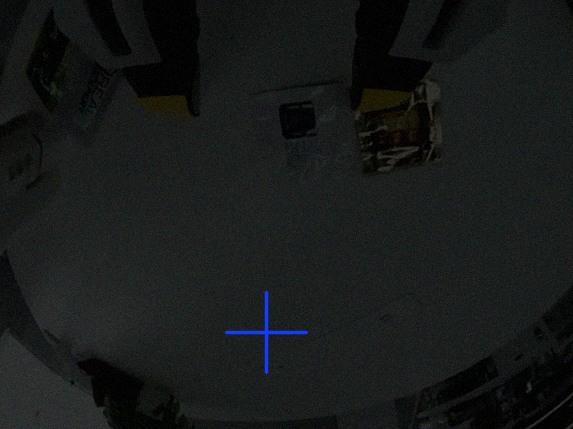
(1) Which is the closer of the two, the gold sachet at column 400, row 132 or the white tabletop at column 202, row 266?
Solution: gold sachet
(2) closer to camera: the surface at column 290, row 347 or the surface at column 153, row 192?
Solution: surface at column 153, row 192
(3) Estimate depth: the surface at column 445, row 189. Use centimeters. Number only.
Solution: 16.1
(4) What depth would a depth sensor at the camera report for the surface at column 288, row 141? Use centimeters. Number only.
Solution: 14.9
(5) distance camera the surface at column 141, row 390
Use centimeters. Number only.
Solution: 55.9
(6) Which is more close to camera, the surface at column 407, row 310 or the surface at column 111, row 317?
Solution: surface at column 407, row 310
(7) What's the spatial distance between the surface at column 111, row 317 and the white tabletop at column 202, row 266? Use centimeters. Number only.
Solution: 27.4
